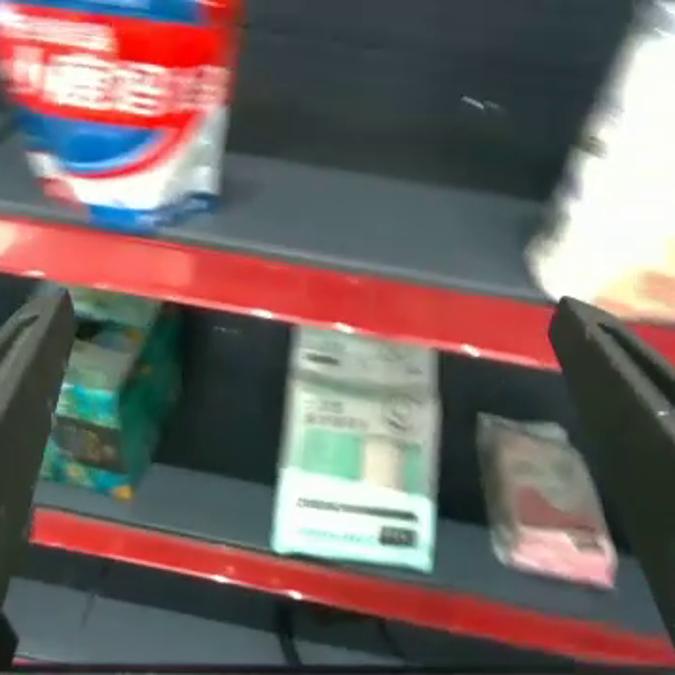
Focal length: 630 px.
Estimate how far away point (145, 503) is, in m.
0.672
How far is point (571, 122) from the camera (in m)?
0.586
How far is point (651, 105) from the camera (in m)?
0.326
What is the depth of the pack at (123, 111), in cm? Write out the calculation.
True size: about 12.8 cm
Edges: (16, 111), (226, 111)
Apparent size = 226 - 16 = 210 px
Depth = focal length * true size / apparent size = 630 * 12.8 / 210 = 38.4 cm
